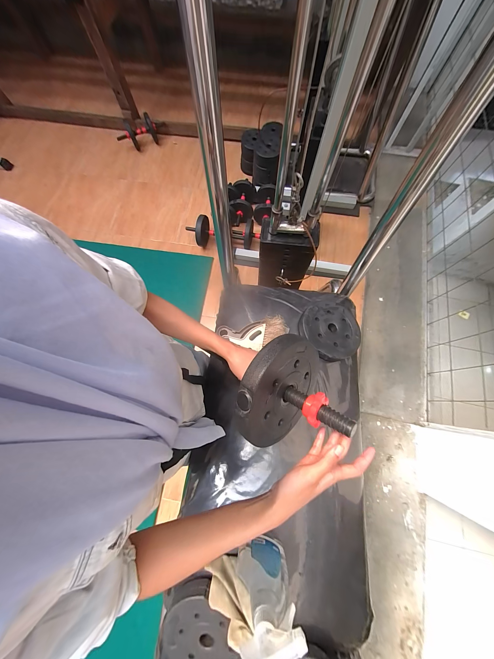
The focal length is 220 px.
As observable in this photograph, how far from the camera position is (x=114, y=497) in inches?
6.54

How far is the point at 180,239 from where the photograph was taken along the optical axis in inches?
56.66

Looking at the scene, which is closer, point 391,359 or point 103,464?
point 103,464

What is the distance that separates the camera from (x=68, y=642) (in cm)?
18.7

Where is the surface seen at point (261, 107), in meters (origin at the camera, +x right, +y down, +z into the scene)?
(0.112, -1.767, 1.715)

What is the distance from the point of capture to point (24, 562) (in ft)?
0.377

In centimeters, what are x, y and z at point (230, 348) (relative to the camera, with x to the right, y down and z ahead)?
(-3.1, 3.4, 39.2)

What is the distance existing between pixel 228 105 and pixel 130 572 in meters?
2.576

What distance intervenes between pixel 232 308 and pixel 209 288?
2.454 feet

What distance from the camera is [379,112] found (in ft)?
5.251

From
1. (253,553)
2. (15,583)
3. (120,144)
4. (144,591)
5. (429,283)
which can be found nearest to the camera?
(15,583)

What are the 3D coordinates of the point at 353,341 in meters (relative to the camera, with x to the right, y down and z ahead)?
(0.309, 0.036, 0.626)

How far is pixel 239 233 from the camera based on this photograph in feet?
4.461

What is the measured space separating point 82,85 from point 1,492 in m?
2.755

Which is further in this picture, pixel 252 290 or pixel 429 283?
pixel 429 283

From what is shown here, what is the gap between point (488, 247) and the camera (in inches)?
54.17

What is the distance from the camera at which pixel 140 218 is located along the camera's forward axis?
150.2 centimetres

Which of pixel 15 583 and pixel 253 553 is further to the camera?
pixel 253 553

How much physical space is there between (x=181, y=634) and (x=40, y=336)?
673mm

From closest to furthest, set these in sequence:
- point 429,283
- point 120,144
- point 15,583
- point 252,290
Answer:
point 15,583 < point 252,290 < point 429,283 < point 120,144

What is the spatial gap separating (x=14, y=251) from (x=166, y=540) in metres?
0.353

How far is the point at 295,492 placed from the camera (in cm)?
25.7

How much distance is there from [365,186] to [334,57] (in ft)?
3.119
